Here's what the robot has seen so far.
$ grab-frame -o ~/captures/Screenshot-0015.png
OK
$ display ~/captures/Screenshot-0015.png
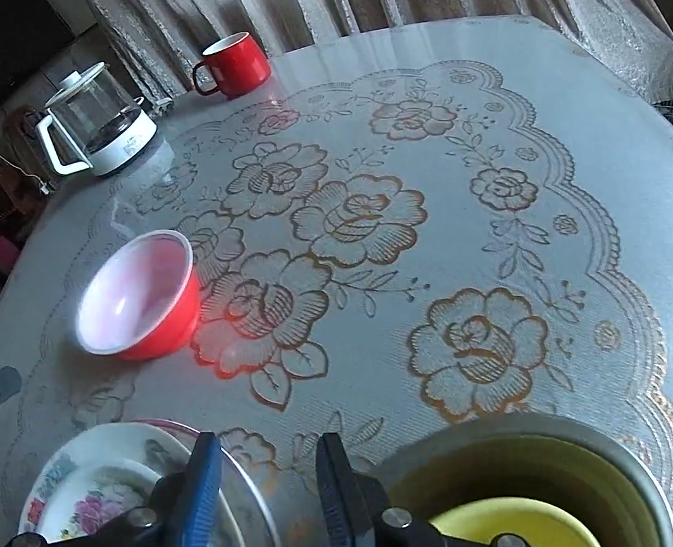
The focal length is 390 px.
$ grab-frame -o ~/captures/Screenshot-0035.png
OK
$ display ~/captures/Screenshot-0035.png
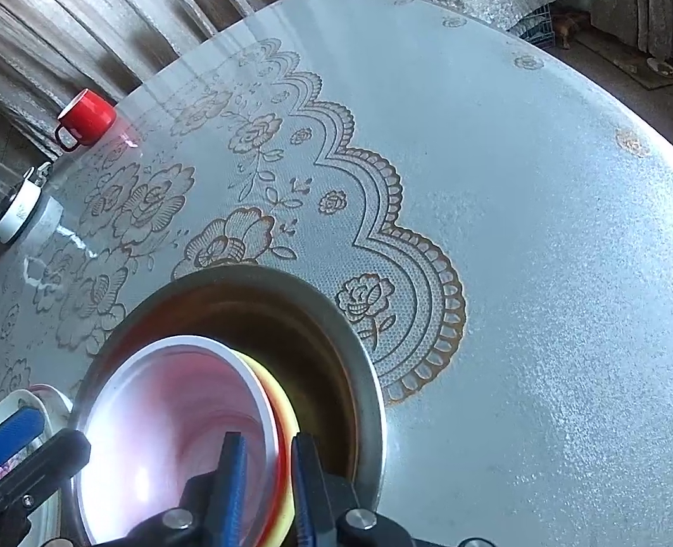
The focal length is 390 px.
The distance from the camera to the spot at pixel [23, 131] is 54.6 inches.
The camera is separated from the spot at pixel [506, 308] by 7.0 inches.
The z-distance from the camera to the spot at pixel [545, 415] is 5.7 inches.
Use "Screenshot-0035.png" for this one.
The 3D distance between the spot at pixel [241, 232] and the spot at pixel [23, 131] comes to 77.1 inches.
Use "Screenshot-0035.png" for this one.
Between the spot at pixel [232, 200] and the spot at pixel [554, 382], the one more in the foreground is the spot at pixel [554, 382].
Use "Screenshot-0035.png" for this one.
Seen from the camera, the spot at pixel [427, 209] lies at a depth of 8.9 inches.
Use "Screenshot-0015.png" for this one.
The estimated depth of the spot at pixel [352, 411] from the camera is 8.6 inches.
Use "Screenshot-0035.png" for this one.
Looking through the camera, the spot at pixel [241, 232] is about 10.9 inches away.
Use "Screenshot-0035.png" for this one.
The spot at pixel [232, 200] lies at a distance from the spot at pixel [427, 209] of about 6.2 inches.
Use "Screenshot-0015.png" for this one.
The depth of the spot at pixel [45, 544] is 1.8 inches.
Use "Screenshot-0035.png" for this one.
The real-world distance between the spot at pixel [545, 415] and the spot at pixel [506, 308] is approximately 2.2 inches.
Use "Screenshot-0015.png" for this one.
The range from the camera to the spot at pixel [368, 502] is 3.3 inches.
